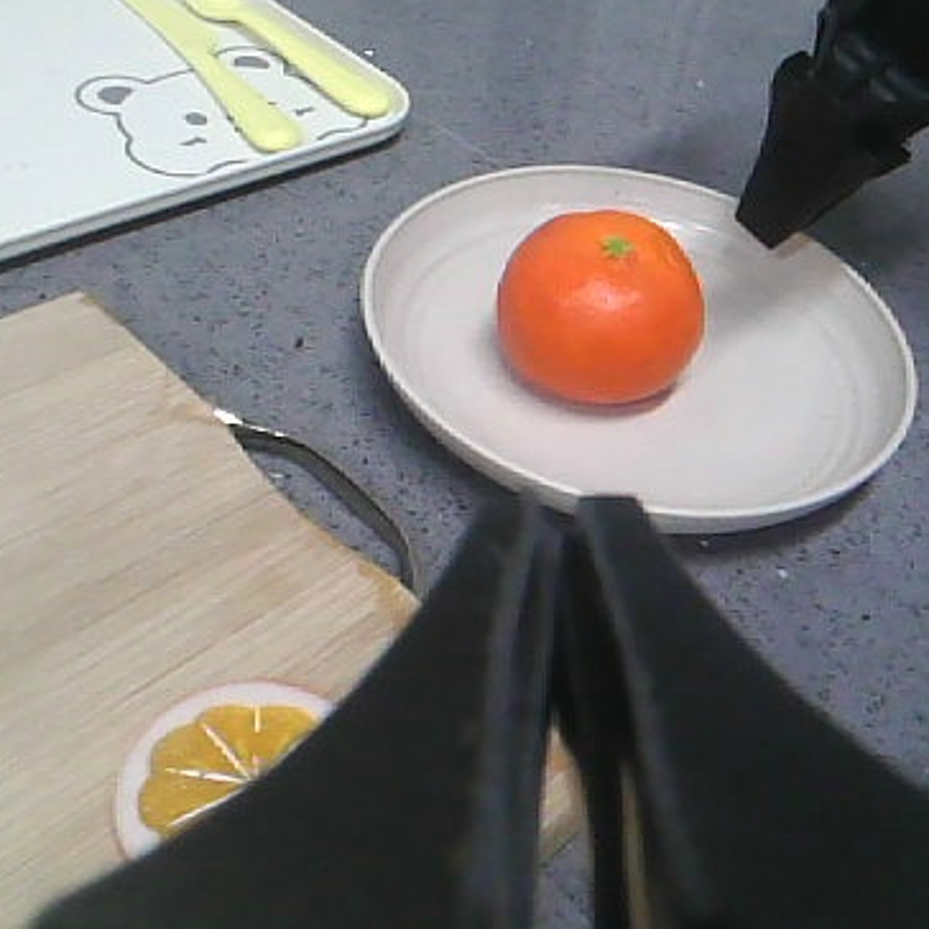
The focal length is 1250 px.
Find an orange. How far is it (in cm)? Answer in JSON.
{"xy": [601, 312], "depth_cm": 41.1}
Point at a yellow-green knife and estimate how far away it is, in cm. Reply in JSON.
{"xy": [261, 121], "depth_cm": 54.8}
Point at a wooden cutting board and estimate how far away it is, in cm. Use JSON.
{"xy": [11, 542], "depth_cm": 33.4}
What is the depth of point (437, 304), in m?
0.468
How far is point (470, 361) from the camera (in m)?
0.450
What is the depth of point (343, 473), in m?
0.392
